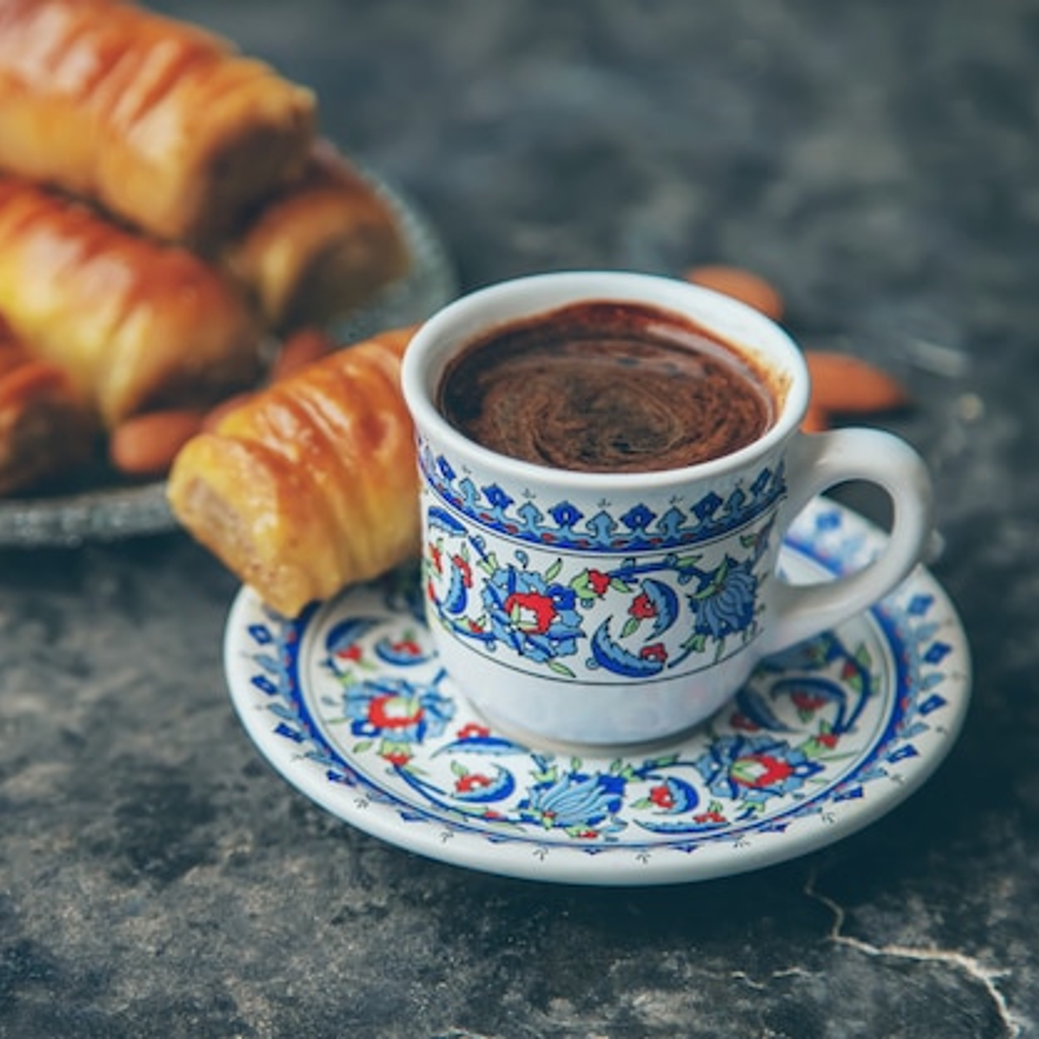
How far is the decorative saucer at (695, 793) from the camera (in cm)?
44.4
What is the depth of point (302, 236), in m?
0.571
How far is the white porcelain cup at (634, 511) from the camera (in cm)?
43.1
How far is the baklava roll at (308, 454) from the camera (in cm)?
47.3
